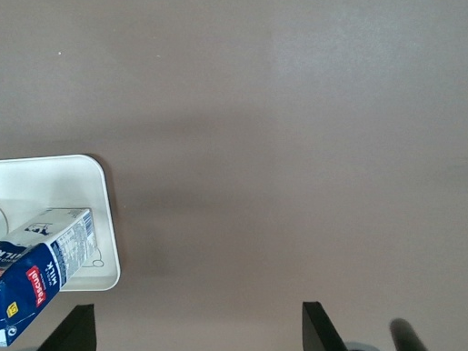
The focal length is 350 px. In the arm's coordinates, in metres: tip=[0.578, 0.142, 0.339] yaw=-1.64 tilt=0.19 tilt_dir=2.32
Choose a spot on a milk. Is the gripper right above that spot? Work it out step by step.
Milk: at (15, 279)
Spot straight below the gripper: (243, 162)
Offset right in the image ≈ -0.229 m
Offset up in the image ≈ -0.092 m
Image right, in the arm's axes = (cos(yaw), sin(yaw)) = (cos(-1.64), sin(-1.64)) = (-0.069, -0.998)
Image up, in the arm's axes = (-sin(yaw), cos(yaw)) = (0.998, -0.069)
Move = offset right * image right + offset up * image up = -0.229 * (-0.069, -0.998) + (-0.092) * (0.998, -0.069) = (-0.076, 0.235) m
New position = tip + move = (0.578, 0.142) + (-0.076, 0.235) = (0.502, 0.377) m
Distance to move = sqrt((-0.076)^2 + 0.235^2) = 0.247 m
Lined up (within 0.02 m)? 0.247 >= 0.02, so no
